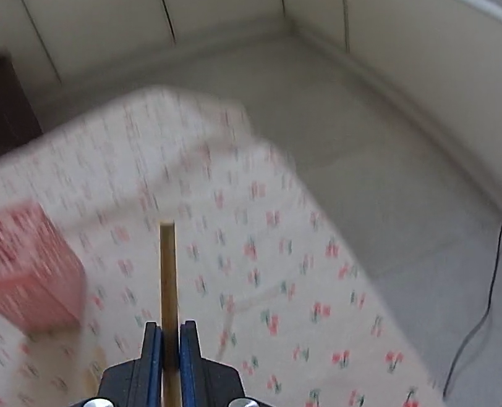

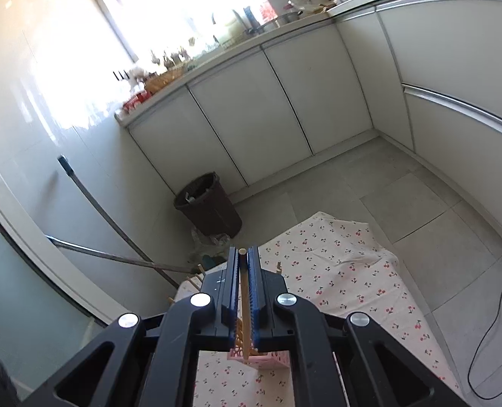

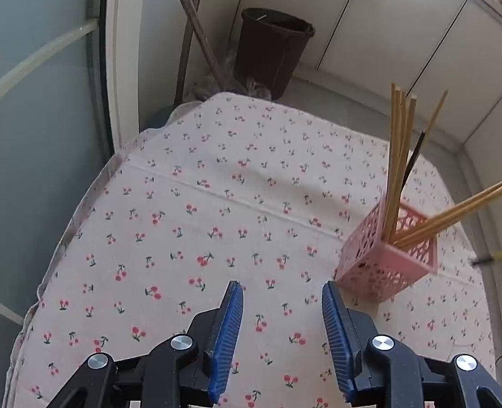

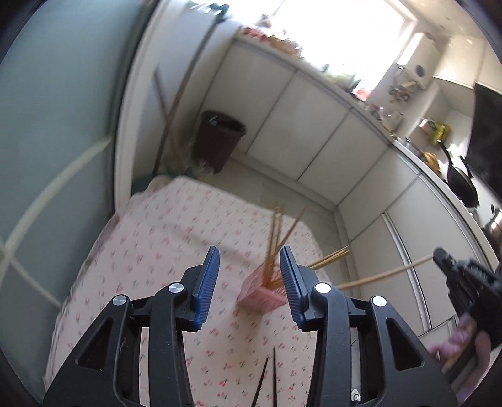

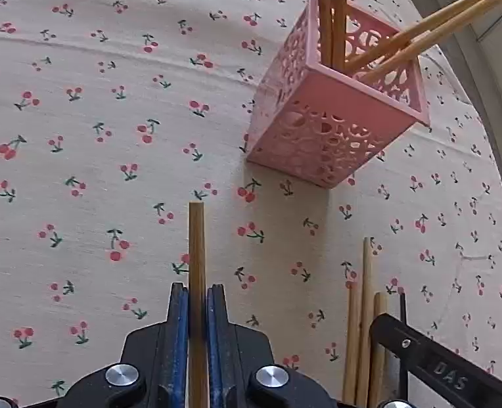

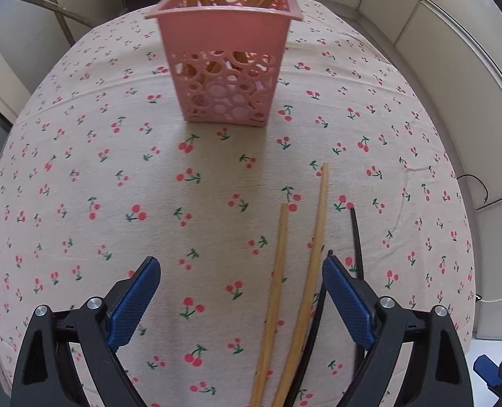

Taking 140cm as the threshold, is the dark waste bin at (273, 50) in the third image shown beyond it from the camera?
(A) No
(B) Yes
(A) No
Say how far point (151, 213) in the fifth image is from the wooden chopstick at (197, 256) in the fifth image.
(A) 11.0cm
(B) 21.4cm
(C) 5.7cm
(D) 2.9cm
(A) 11.0cm
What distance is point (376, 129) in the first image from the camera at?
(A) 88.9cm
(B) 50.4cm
(A) 88.9cm
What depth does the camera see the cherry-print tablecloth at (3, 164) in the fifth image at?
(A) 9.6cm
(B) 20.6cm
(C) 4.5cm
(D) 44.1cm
(B) 20.6cm
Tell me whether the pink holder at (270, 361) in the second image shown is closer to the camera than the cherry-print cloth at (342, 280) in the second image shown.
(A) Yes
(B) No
(A) Yes
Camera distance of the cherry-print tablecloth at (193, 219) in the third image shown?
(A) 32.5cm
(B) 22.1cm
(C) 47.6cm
(A) 32.5cm
